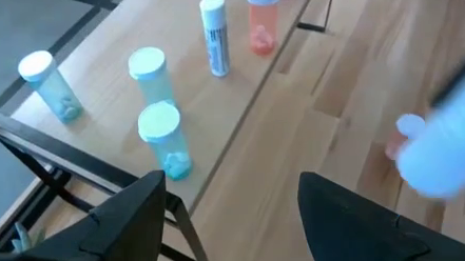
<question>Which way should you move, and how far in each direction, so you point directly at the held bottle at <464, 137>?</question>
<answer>Right by 3.3 inches / up by 0.4 inches</answer>
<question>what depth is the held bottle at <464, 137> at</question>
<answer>Approximately 4.9 inches</answer>
